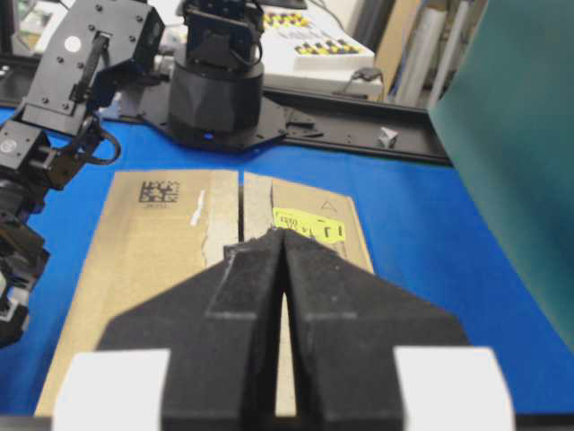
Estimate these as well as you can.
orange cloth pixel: Orange cloth not visible
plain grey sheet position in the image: No plain grey sheet in this image
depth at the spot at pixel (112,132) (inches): 30.1
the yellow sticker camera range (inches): 18.6
